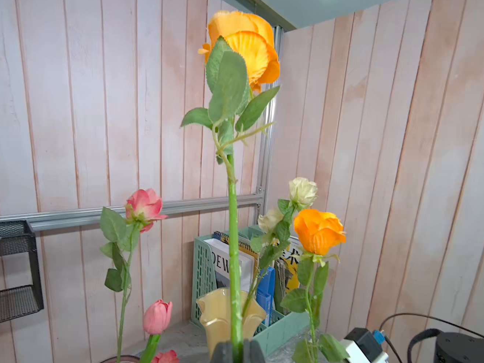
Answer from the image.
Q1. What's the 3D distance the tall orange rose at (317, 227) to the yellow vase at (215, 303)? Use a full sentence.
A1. The Euclidean distance from the tall orange rose at (317, 227) to the yellow vase at (215, 303) measures 32.3 cm.

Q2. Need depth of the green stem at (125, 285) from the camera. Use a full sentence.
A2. The green stem at (125, 285) lies at roughly 41.1 cm from the camera.

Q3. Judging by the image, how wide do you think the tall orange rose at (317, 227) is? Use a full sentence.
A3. A grasp on the tall orange rose at (317, 227) requires a jaw opening of about 5.6 cm.

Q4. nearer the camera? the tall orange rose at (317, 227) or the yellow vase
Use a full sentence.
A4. Of the yellow vase and the tall orange rose at (317, 227), the one nearer the lens is the tall orange rose.

